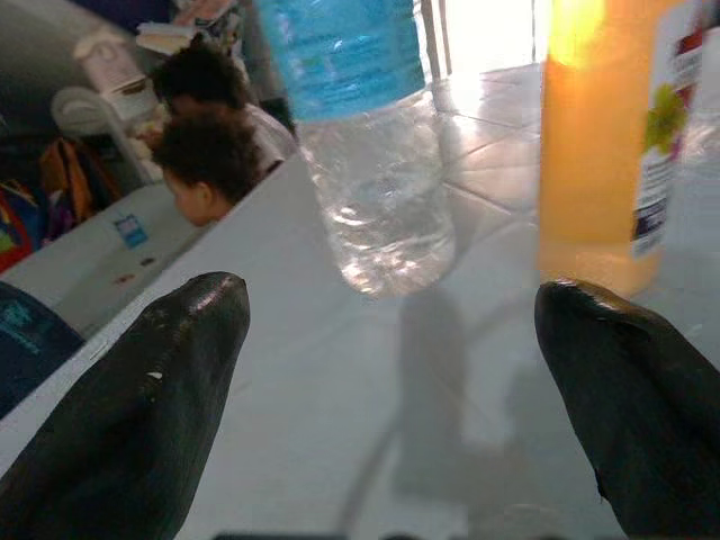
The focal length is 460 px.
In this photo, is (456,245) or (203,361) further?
(456,245)

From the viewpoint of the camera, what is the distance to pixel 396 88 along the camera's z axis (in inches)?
7.36

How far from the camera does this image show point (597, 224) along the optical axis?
179 mm

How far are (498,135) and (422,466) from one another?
1.069ft

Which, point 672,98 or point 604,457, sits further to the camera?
point 672,98

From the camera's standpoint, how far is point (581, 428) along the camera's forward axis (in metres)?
0.08

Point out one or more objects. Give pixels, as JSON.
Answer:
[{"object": "water bottle", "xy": [366, 135]}]

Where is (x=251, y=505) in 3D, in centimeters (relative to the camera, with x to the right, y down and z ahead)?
(-3.8, 8.1, 15.7)

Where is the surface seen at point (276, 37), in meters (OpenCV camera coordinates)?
(-0.033, -0.089, 0.174)

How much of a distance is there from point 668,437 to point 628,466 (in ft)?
0.04

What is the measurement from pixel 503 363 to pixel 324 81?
13.1cm

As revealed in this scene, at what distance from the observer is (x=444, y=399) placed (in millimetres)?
174

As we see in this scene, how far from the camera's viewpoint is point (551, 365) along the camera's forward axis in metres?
0.10

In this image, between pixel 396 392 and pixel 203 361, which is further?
pixel 396 392

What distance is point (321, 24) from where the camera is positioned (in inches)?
6.47

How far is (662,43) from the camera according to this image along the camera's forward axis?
14.2cm

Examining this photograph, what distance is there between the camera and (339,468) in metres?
0.16

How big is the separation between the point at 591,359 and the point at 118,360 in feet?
0.25
